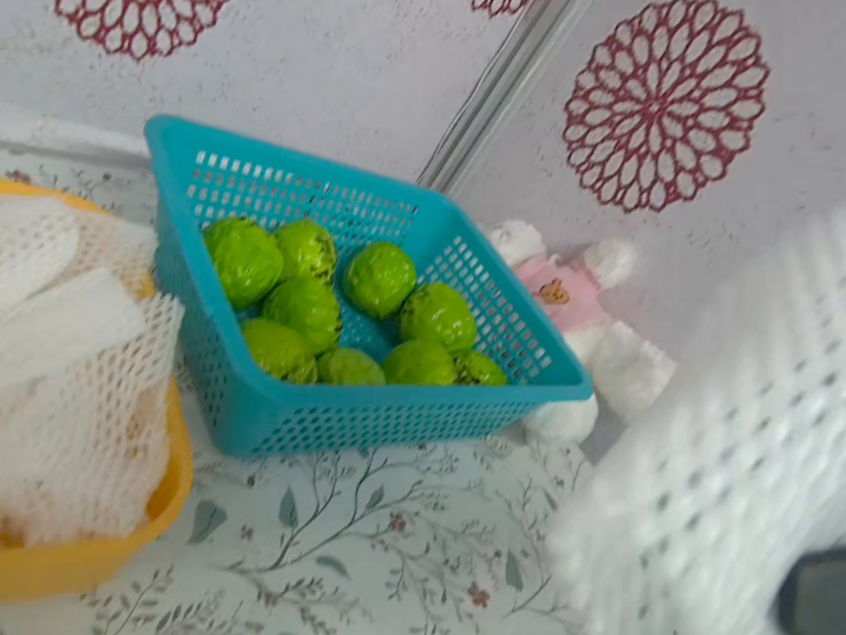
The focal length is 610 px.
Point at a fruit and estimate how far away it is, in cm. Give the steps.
Location: (244, 248)
Opposite edges: (230, 219), (263, 296)
Size in the image = sqrt((263 - 230)^2 + (296 - 219)^2) = 84 px
Real size ≈ 6.2 cm
Depth = focal length * real size / size in the image = 610 * 6.2 / 84 = 45.0 cm
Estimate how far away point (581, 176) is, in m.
0.711
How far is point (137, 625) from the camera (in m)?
0.317
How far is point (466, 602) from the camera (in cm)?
43.5
